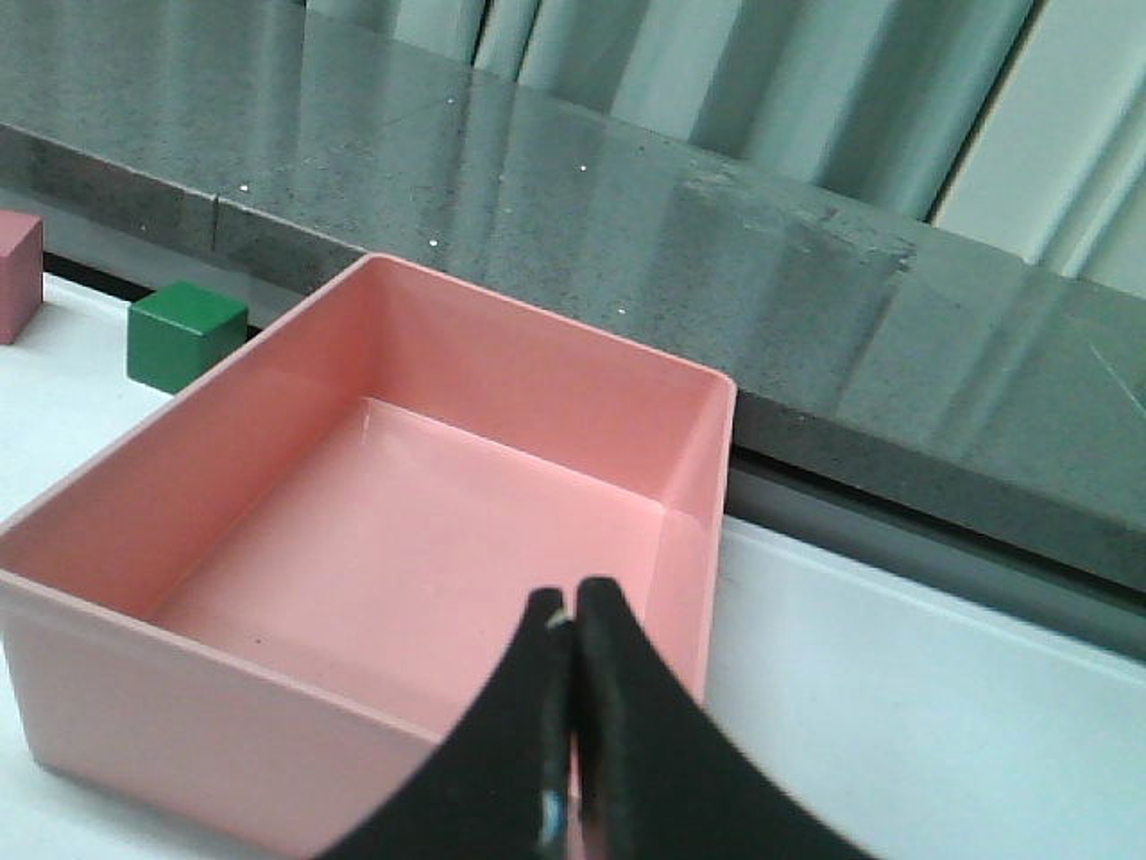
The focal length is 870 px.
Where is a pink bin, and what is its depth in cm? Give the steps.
Position in the image: (260, 604)
Endpoints: (16, 690), (732, 392)
Apparent span = sqrt((732 - 16)^2 + (690 - 392)^2) = 776 px
Actual span ≈ 36.6 cm
Depth = focal length * actual span / apparent span = 870 * 36.6 / 776 = 41.0 cm
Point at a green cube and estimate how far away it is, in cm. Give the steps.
Position in the image: (185, 326)
Endpoints: (162, 390), (200, 289)
Apparent span = sqrt((200 - 162)^2 + (390 - 289)^2) = 108 px
Actual span ≈ 6.6 cm
Depth = focal length * actual span / apparent span = 870 * 6.6 / 108 = 53.2 cm
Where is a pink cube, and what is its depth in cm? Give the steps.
Position in the image: (22, 232)
Endpoints: (21, 214), (21, 330)
Apparent span = 330 - 214 = 116 px
Actual span ≈ 7.1 cm
Depth = focal length * actual span / apparent span = 870 * 7.1 / 116 = 53.2 cm
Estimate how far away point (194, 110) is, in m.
0.695
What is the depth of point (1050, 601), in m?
0.564
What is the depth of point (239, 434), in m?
0.423
